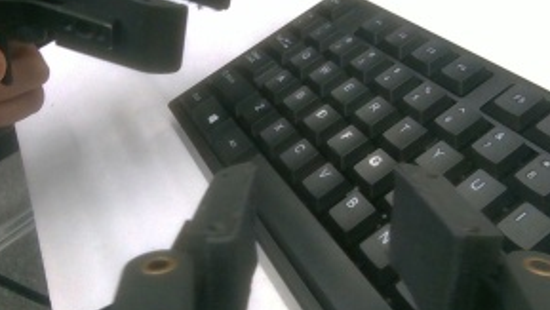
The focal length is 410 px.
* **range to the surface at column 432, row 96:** 17 centimeters.
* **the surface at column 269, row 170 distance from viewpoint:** 18 centimeters.
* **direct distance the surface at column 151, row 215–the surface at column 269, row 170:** 7 centimeters.
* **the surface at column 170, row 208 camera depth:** 21 centimeters.
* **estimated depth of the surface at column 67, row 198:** 23 centimeters.
